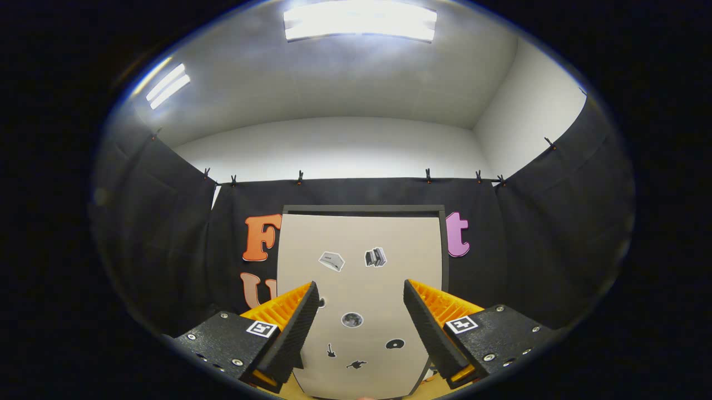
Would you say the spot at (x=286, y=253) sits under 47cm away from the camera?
yes
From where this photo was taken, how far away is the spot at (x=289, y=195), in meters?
0.892m
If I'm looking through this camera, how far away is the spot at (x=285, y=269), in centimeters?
34.4cm
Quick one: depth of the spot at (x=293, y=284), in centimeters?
32.8cm
